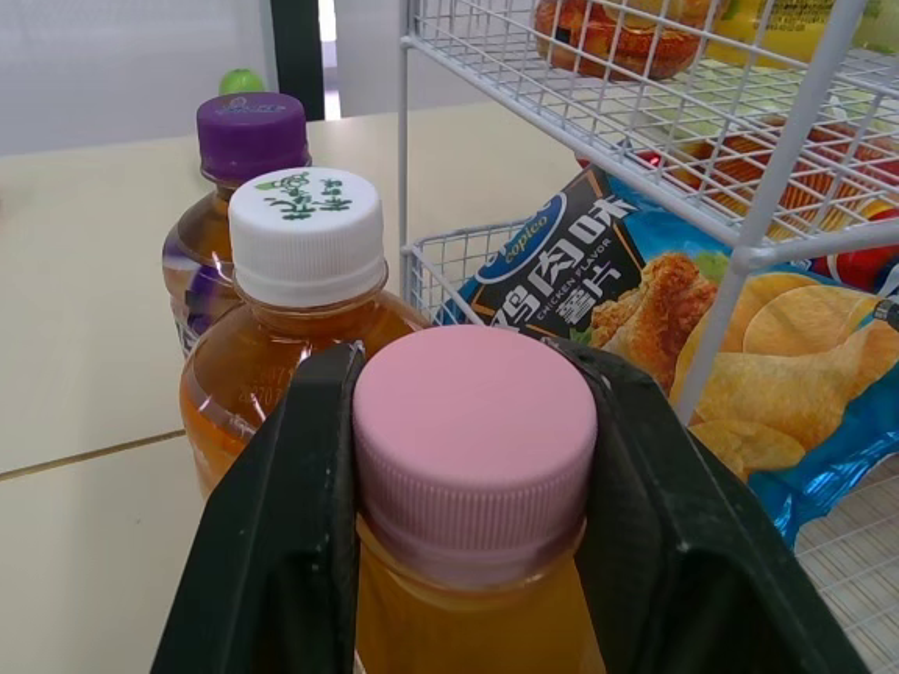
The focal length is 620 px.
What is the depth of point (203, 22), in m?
0.67
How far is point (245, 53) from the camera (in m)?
0.71
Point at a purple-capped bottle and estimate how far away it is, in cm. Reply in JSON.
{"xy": [252, 134], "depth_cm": 15.7}
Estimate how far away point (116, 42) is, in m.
0.65
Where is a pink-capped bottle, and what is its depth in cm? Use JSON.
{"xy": [478, 420], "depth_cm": 7.4}
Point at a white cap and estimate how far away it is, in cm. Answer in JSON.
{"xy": [303, 222], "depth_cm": 10.7}
